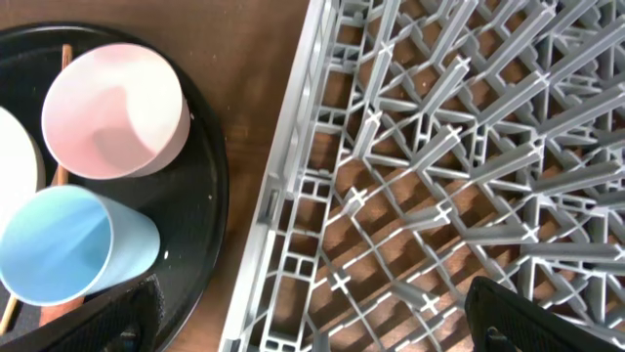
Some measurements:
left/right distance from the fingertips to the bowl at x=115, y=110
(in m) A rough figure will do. 0.19 left
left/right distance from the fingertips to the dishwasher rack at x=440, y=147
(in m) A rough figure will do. 0.09 right
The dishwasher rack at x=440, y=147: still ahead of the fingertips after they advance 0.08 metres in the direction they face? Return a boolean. True
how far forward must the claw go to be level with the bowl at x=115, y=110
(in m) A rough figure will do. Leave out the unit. 0.23
